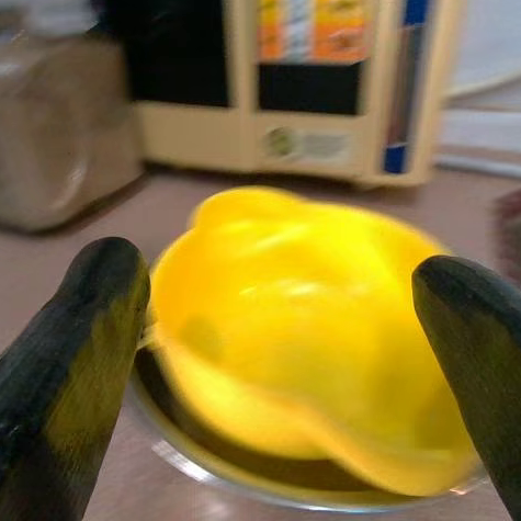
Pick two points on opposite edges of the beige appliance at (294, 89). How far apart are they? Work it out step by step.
True size ≈ 20.9 cm
Endpoints: (133, 89), (442, 89)
Apparent size = 442 - 133 = 309 px
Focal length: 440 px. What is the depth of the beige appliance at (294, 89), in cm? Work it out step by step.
Depth = focal length * true size / apparent size = 440 * 20.9 / 309 = 29.8 cm
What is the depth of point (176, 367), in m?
0.134
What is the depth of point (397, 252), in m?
0.177
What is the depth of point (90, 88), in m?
0.270
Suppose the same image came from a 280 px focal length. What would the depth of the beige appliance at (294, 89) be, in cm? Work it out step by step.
Depth = focal length * true size / apparent size = 280 * 20.9 / 309 = 18.9 cm
